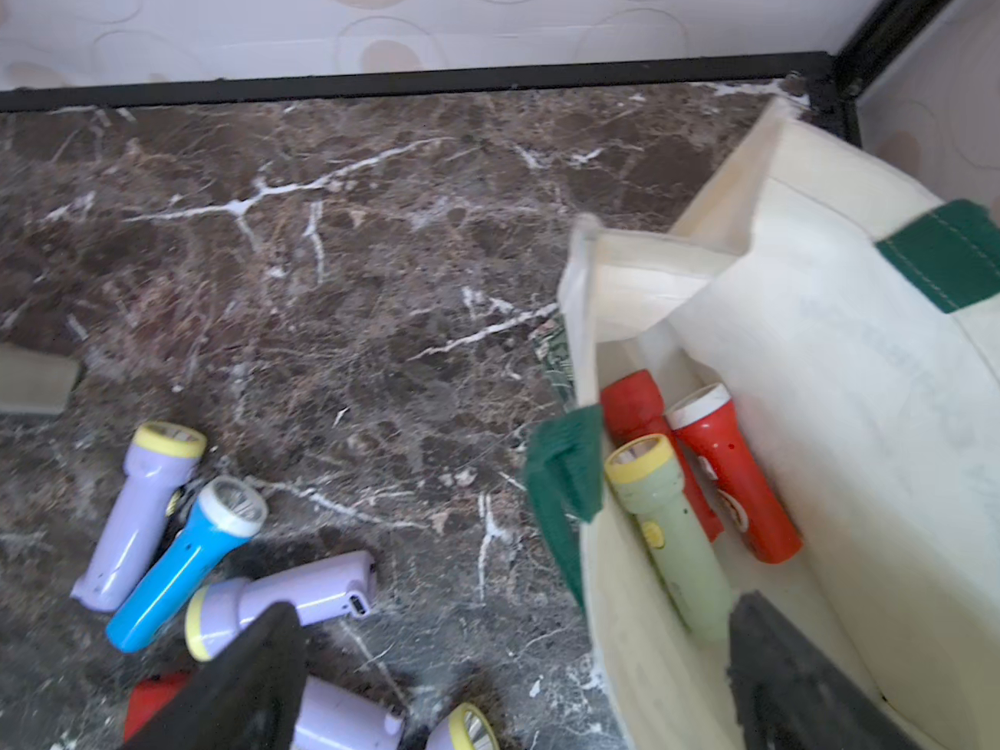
When the red flashlight near (x=704, y=418) and the lilac flashlight near (x=167, y=446) are compared, the object closer to the robot's fingertips is the red flashlight.
To reach the red flashlight near (x=704, y=418), the blue flashlight near (x=228, y=514) would have to move horizontally in the image, toward the right.
